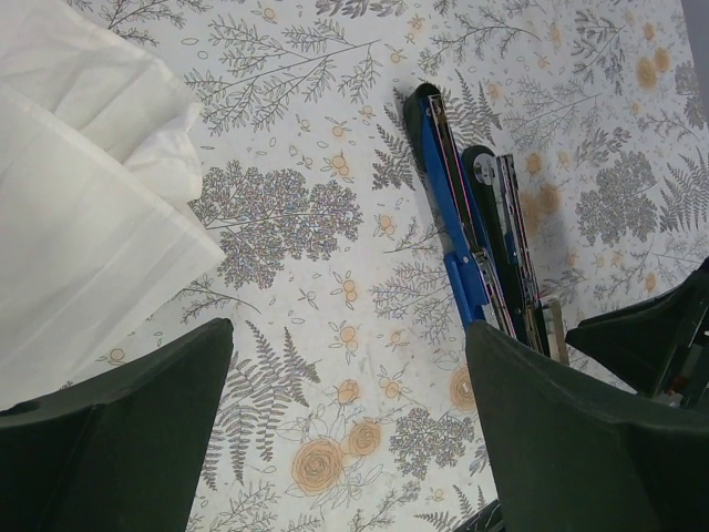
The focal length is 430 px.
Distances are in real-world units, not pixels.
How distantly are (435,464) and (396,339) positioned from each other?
0.376 ft

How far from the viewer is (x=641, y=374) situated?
1.082 ft

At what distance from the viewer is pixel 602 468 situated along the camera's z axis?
67 millimetres

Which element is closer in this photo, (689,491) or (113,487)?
(689,491)

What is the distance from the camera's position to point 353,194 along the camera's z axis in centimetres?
33.8

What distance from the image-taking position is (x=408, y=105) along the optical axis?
0.35 metres

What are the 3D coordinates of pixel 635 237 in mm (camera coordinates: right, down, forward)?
(321, -39, 492)

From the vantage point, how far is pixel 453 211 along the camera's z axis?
352mm

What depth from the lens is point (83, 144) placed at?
220 mm

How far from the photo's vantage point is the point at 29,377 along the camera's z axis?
0.712ft

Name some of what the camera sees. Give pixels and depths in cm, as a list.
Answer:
- white cloth (76, 200): 22.5 cm

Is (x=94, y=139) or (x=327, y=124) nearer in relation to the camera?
(x=94, y=139)

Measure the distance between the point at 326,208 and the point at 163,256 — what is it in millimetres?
123

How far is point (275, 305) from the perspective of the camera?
1.009ft

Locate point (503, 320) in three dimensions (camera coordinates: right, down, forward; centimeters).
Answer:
(12.4, 4.1, 36.4)

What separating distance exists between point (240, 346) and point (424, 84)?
24.3 cm

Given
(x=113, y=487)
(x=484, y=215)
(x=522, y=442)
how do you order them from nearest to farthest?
(x=113, y=487) → (x=522, y=442) → (x=484, y=215)

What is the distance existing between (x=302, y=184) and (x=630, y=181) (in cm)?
39.8
